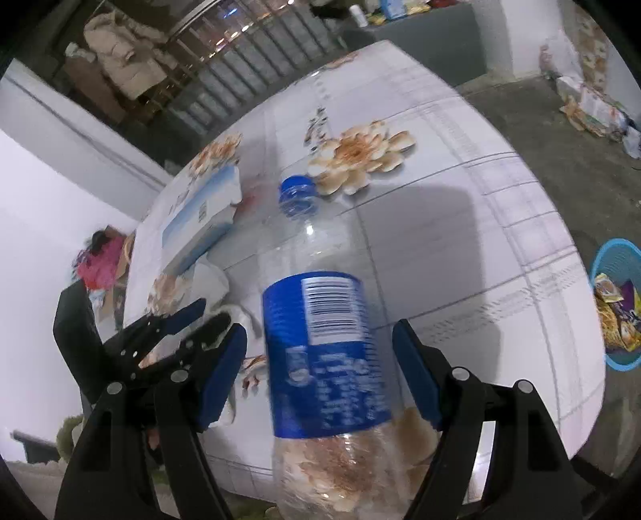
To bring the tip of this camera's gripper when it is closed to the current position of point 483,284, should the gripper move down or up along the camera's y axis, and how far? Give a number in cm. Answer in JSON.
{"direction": "up", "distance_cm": 2.4}

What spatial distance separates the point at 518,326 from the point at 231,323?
23.1 cm

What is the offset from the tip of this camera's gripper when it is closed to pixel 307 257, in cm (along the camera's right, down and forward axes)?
(-0.9, -4.2, 7.6)

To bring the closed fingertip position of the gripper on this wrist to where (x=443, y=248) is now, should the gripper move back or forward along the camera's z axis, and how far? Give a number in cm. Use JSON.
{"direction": "forward", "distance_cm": 2.0}

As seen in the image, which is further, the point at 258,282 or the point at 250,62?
the point at 250,62

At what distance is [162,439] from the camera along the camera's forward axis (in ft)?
0.140

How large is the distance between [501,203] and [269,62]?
2.349 m

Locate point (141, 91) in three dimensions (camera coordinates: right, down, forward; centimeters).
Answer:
(-122.5, -120.3, 105.5)

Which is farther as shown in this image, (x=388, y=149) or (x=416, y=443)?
(x=388, y=149)

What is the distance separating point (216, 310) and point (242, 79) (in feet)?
7.666

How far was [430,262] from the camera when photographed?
0.151m

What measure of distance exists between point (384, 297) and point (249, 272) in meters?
0.134

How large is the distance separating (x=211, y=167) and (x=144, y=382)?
0.366 meters

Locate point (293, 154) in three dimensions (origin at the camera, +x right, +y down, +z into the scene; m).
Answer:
(-0.028, -0.131, 0.273)

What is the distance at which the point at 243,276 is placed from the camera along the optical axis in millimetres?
237

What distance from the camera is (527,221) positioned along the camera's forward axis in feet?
0.403

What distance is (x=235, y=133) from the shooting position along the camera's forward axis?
0.387 m

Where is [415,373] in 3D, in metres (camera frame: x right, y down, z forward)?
(0.037, 0.041, 0.080)

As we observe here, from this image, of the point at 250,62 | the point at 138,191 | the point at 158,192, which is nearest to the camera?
the point at 138,191

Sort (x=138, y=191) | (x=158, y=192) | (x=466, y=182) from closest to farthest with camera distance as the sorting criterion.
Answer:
(x=466, y=182), (x=138, y=191), (x=158, y=192)

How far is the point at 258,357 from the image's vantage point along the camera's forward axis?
0.191 m

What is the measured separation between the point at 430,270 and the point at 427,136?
130 mm

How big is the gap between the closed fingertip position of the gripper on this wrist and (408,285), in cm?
6.7

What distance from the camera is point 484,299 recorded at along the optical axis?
12.4 centimetres

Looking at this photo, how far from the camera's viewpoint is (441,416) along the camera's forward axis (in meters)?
0.056

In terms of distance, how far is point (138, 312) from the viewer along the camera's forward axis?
362 mm

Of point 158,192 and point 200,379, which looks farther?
point 158,192
